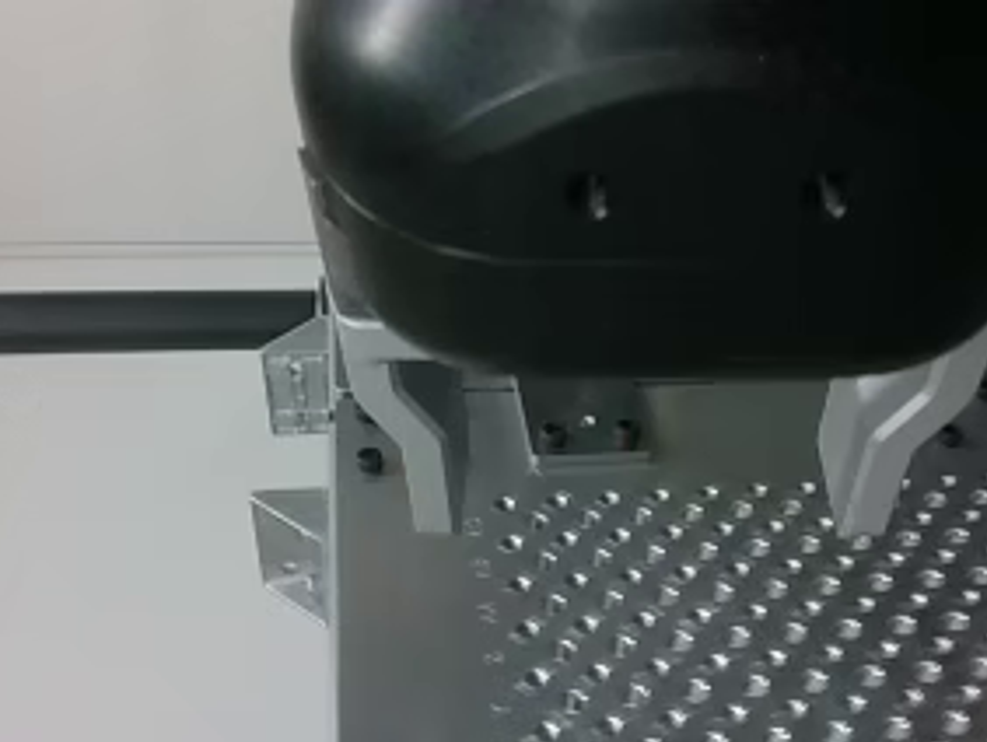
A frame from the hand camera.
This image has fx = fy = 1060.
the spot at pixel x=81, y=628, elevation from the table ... 0.0 cm
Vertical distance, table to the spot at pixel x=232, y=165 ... 1.6 cm
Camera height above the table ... 28.1 cm
